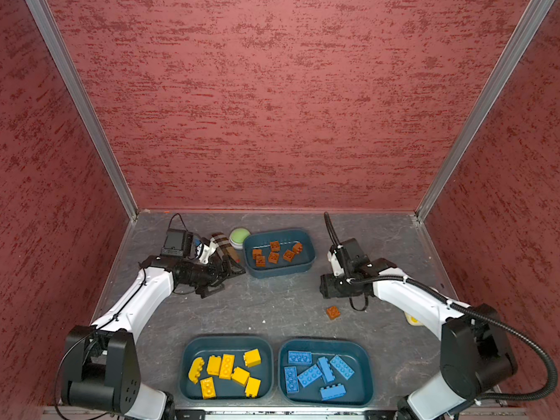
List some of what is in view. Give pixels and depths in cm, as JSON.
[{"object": "blue brick", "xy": [312, 373], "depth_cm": 81.8}, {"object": "yellow brick", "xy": [207, 385], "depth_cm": 80.5}, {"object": "blue brick", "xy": [326, 372], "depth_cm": 81.6}, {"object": "yellow brick", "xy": [194, 370], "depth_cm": 81.3}, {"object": "yellow brick", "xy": [252, 388], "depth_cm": 78.5}, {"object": "yellow brick tall", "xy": [228, 360], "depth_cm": 85.2}]
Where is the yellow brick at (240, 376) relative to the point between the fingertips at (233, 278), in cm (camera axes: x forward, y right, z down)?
-4.7, 2.3, 25.6
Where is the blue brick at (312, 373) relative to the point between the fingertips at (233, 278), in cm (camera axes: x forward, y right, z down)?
-3.8, 21.9, 25.3
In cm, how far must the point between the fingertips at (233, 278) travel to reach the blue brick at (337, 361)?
37.6
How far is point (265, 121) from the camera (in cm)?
96.7
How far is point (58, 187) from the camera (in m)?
0.829
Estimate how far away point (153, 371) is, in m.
0.839
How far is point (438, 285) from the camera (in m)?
1.052
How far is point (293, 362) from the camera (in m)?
0.845
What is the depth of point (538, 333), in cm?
74.7
